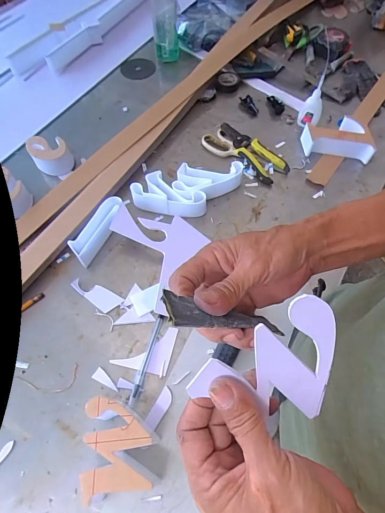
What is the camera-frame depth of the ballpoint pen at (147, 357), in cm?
45.8
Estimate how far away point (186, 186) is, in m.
0.570
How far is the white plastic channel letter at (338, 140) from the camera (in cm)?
65.4
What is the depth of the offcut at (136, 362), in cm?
46.8
